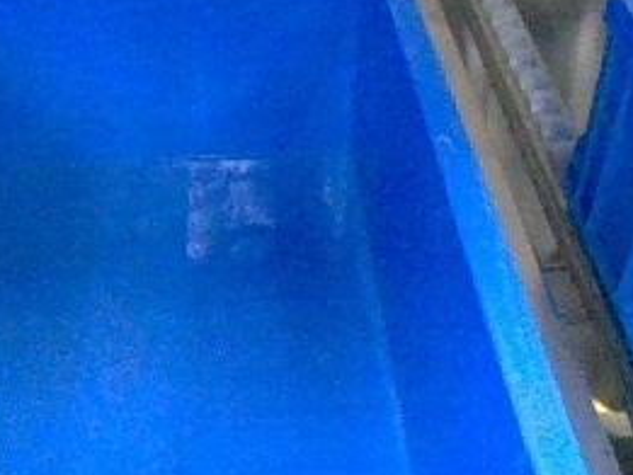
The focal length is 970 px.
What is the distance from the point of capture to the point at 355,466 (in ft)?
1.71

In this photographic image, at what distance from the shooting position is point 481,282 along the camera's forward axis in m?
0.40

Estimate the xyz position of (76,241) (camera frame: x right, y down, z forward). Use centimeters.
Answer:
(-16.8, 0.3, 67.1)

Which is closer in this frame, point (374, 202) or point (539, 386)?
point (539, 386)

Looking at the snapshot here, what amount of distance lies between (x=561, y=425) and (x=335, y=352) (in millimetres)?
262

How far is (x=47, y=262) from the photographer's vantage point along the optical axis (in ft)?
2.14

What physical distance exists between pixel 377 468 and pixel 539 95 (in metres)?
0.34

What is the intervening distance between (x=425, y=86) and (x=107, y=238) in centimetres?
25.9

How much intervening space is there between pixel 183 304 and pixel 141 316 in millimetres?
28

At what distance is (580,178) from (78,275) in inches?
13.49

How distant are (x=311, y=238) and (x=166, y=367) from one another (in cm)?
15.4

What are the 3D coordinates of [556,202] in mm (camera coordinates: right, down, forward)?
(161, -23, 656)

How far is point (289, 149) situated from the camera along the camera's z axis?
75.4cm

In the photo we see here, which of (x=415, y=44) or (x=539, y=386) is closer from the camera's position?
(x=539, y=386)

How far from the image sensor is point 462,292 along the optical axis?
42.5 cm

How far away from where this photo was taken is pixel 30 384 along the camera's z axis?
1.846 ft

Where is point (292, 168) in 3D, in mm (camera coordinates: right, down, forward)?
(-19, -53, 747)

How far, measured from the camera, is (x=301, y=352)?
0.59 m

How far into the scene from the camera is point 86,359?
1.906 feet

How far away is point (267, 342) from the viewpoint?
1.955ft
